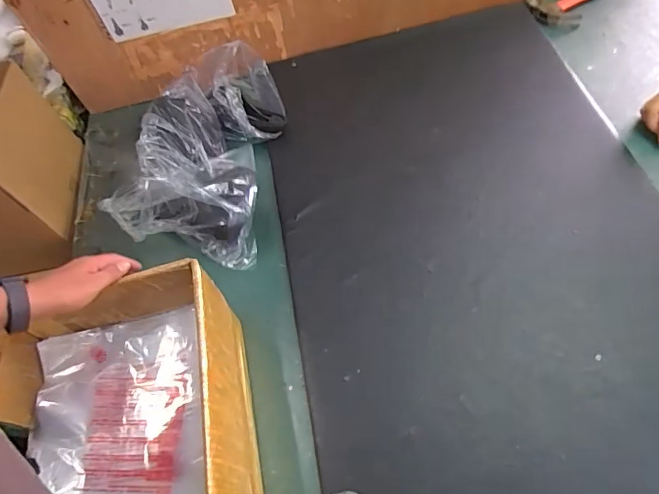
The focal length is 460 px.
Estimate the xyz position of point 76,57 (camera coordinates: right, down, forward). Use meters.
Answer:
(-0.594, -0.445, 1.081)

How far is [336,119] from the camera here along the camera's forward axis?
1038 mm

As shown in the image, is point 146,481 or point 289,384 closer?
point 146,481

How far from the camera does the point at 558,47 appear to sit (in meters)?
1.073

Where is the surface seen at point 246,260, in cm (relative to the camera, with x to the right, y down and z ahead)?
(-16.3, 2.7, 90.2)

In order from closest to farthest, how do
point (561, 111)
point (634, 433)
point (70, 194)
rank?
1. point (634, 433)
2. point (561, 111)
3. point (70, 194)

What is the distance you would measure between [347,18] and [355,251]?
1.954 ft

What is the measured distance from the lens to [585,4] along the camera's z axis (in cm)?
112.7

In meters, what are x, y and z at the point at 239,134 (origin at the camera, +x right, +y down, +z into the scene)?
(-0.202, -0.251, 1.027)

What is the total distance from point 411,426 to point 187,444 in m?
0.330

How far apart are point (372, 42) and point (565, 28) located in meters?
0.460

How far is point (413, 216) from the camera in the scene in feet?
2.891

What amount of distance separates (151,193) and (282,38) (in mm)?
518

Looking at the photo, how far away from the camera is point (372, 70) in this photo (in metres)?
1.080

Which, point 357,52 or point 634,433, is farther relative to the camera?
point 357,52

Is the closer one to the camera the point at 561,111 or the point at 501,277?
the point at 501,277

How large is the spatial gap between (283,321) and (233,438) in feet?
0.878

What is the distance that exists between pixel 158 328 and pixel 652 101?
1.019 meters

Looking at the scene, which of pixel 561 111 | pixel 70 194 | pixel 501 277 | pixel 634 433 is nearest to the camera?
pixel 634 433

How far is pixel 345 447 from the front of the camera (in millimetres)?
701

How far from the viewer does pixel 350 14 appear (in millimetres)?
1087

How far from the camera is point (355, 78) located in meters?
1.085

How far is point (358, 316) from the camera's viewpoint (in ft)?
2.670
